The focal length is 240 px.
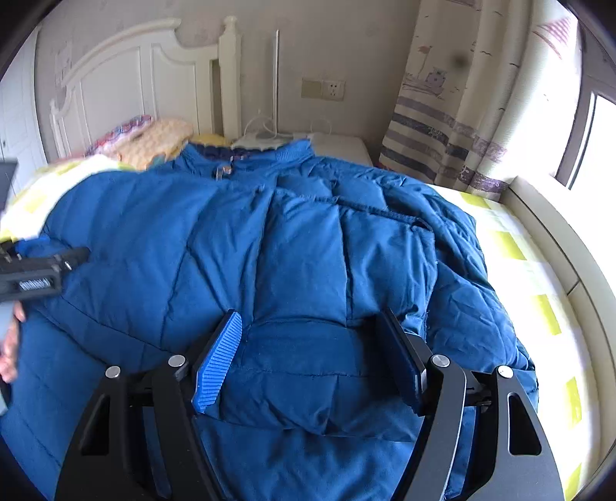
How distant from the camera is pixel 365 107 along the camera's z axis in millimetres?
807

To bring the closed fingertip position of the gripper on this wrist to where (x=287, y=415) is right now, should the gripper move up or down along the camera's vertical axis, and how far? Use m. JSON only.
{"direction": "down", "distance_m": 0.031}

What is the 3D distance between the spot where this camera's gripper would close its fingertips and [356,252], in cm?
4.6

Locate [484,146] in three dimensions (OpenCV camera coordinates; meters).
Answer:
(0.262, -0.163, 0.255)

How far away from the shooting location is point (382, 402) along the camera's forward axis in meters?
0.087

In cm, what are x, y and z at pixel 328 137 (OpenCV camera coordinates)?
(7.6, -46.6, 86.2)

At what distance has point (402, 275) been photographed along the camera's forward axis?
4.93 inches

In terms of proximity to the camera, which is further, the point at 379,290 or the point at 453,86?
the point at 453,86

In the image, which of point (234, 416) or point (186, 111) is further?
point (186, 111)

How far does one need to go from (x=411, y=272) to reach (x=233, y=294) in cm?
9.8

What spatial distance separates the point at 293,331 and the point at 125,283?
0.098 metres

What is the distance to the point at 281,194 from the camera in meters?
0.166

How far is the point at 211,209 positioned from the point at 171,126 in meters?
0.958

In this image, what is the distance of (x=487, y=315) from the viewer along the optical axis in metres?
0.105

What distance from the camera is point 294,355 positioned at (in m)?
0.102

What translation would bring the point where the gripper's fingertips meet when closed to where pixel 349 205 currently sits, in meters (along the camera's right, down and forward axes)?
(0.027, -0.071, 0.035)

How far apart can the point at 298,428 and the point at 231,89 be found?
3.448 feet

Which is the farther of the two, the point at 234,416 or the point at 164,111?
the point at 164,111

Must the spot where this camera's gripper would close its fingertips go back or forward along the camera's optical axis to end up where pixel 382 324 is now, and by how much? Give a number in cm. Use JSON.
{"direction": "back", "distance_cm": 2.5}

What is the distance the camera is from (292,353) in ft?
0.335

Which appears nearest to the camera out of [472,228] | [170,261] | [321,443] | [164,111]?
[321,443]

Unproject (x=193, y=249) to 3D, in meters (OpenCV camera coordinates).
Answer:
(-0.067, -0.003, 0.125)

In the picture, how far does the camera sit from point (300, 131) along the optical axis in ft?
2.945

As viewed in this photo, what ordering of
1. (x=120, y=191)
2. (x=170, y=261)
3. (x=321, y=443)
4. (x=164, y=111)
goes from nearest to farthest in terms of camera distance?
(x=321, y=443) → (x=170, y=261) → (x=120, y=191) → (x=164, y=111)

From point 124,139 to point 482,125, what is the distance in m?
1.067

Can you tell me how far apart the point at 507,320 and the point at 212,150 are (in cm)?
36.7

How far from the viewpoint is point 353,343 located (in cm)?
10.6
